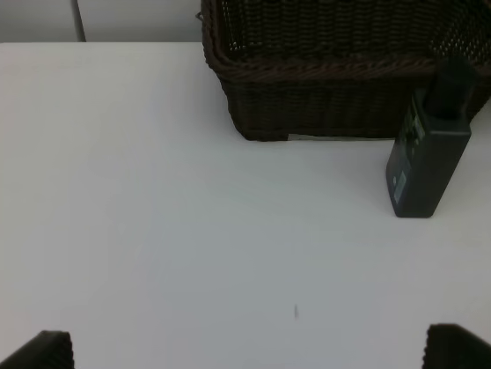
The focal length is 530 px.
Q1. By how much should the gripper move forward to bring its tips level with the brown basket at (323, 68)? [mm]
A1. Close to 366 mm.

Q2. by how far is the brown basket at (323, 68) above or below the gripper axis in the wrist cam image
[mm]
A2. I'd say 12 mm up.

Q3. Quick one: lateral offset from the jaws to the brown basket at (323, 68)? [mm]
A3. 75 mm to the right, more or less.

